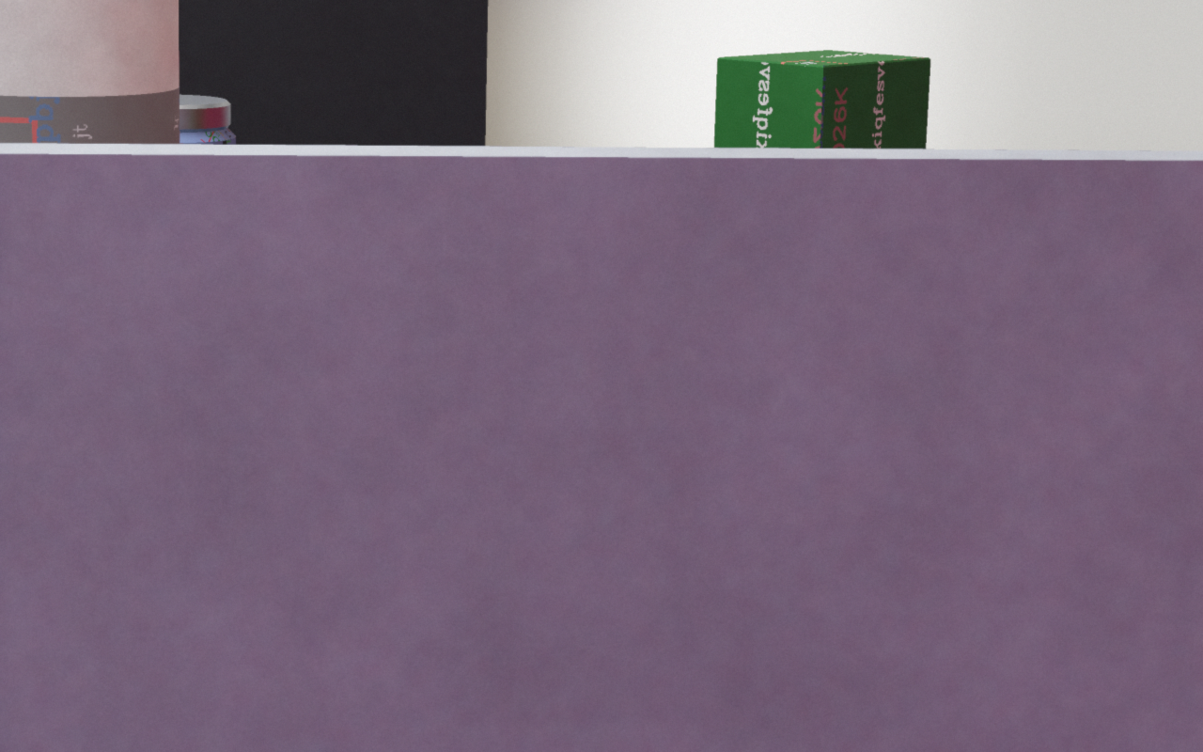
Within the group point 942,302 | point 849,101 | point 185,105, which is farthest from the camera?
point 185,105

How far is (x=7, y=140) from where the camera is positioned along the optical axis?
0.79 metres

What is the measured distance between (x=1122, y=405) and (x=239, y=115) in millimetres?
2009

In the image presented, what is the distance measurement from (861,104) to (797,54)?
0.181 feet

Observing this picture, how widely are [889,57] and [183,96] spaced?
17.05 inches

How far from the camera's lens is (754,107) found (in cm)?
107.4

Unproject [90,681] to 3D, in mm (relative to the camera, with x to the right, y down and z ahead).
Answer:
(-114, 69, 531)

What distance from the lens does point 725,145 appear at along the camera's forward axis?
3.567 feet

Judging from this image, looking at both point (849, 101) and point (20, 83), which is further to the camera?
point (849, 101)

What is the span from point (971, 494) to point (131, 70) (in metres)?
0.36

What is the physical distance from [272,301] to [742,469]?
0.12m

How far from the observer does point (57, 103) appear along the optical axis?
784mm

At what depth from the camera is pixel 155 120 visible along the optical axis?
809mm

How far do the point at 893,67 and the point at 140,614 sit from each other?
0.64 m

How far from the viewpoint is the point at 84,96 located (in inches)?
30.97

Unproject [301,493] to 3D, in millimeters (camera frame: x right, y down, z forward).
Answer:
(-67, 26, 532)

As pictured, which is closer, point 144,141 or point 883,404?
point 883,404

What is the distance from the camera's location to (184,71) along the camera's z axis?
2470 millimetres

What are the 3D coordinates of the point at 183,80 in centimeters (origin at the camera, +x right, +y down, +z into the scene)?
(-43.5, -30.8, 247.2)

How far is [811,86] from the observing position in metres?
1.05

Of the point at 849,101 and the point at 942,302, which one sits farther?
the point at 849,101

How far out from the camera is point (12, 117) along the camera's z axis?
783 millimetres

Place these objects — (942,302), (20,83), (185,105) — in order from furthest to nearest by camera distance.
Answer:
(185,105) → (20,83) → (942,302)
